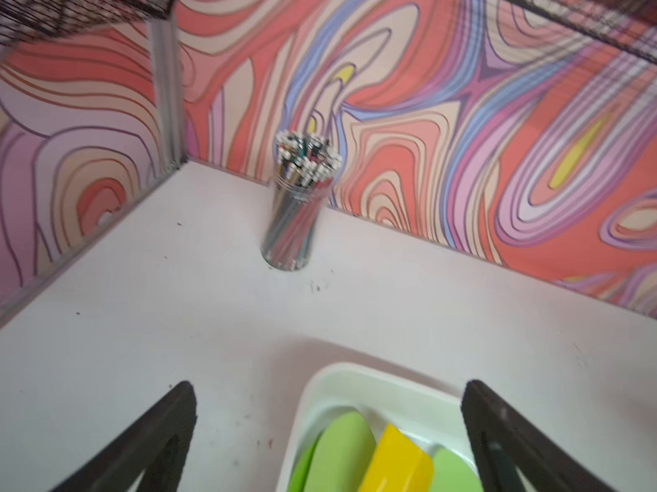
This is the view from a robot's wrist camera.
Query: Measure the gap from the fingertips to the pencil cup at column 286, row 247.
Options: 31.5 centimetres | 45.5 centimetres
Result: 31.5 centimetres
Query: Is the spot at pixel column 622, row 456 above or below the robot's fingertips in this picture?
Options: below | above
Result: below
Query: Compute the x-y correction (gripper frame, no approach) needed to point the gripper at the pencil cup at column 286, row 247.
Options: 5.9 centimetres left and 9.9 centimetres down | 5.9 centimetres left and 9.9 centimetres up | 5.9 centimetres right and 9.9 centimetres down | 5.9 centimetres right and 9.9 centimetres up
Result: 5.9 centimetres left and 9.9 centimetres down
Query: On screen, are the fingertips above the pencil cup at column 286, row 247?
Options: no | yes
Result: no
